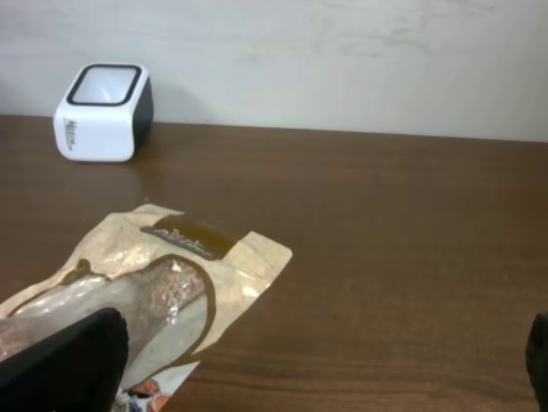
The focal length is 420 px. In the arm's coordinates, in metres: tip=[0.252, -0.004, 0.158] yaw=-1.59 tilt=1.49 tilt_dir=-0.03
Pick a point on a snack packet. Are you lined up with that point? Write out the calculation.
Snack packet: pixel (153, 265)
Going straight down, the gripper lands: below the image
Error right in the image: about -0.121 m
Error up in the image: about 0.172 m
Image right, in the arm's axes = (cos(yaw), sin(yaw)) = (cos(-1.59), sin(-1.59)) = (-0.019, -1.000)
Image up, in the arm's axes = (-sin(yaw), cos(yaw)) = (1.000, -0.019)
Move = error right * image right + error up * image up = -0.121 * (-0.019, -1.000) + 0.172 * (1.000, -0.019) = (0.174, 0.118) m
Goal = tip + move = (0.252, -0.004) + (0.174, 0.118) = (0.426, 0.114) m
Length of the move = sqrt(0.174^2 + 0.118^2) = 0.210 m
Lined up (within 0.02 m)? 0.210 >= 0.02, so no
